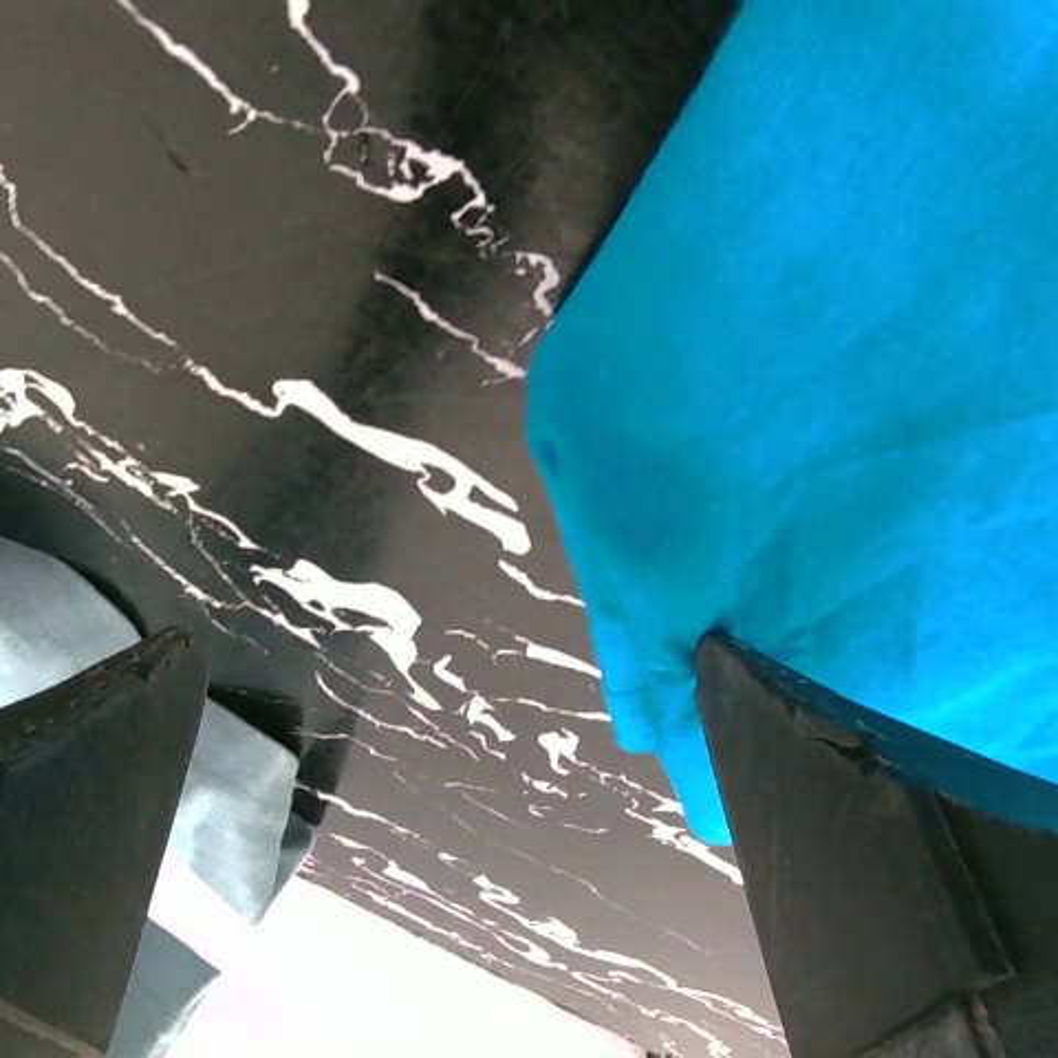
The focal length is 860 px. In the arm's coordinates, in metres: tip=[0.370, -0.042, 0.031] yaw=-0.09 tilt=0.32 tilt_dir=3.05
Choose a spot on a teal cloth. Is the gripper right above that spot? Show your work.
Teal cloth: pixel (847, 406)
Where the gripper would land: (486, 560)
Gap right in the picture ≈ 0.047 m
Gap up in the picture ≈ 0.055 m
Picture right, in the arm's axes = (cos(yaw), sin(yaw)) = (cos(-0.09), sin(-0.09)) = (0.996, -0.090)
Picture up, in the arm's axes = (-sin(yaw), cos(yaw)) = (0.090, 0.996)
Move = gap right · picture right + gap up · picture up = 0.047 · (0.996, -0.090) + 0.055 · (0.090, 0.996) = (0.052, 0.051) m
New position = tip + move = (0.370, -0.042) + (0.052, 0.051) = (0.422, 0.009) m
Distance to move = √(0.052² + 0.051²) = 0.073 m
Lined up (within 0.02 m)? 0.073 ≥ 0.02, so no
